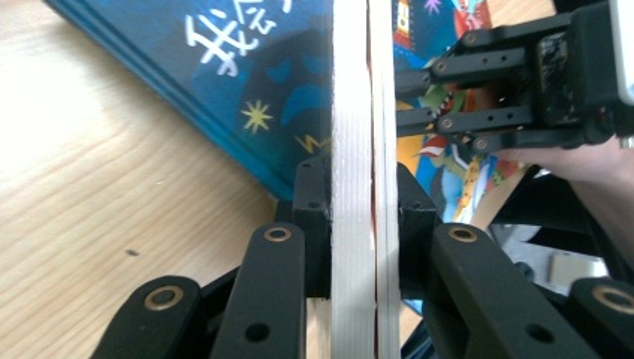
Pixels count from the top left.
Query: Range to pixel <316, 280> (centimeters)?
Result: Approximately 8.4 centimeters.
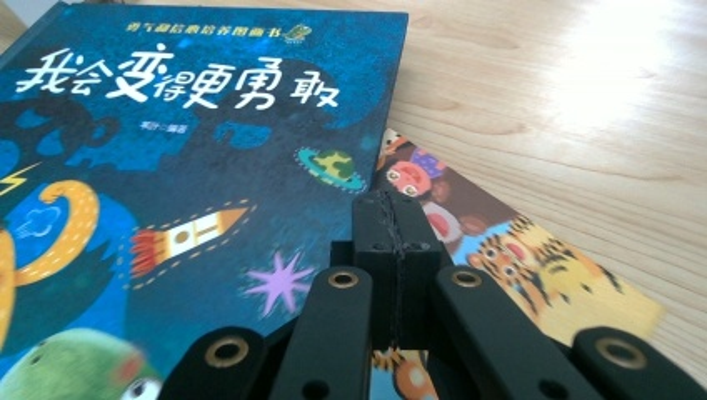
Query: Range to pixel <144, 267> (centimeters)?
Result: Approximately 12.2 centimeters.
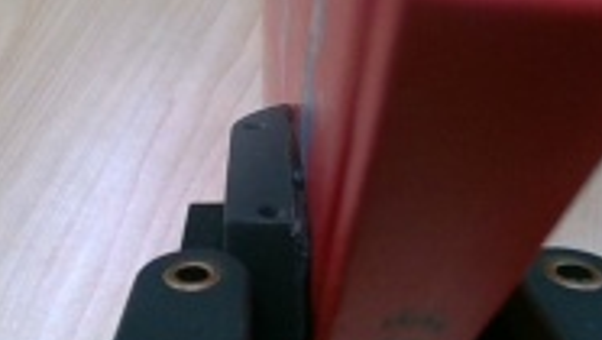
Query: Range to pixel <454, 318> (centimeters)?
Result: Approximately 6.8 centimeters.
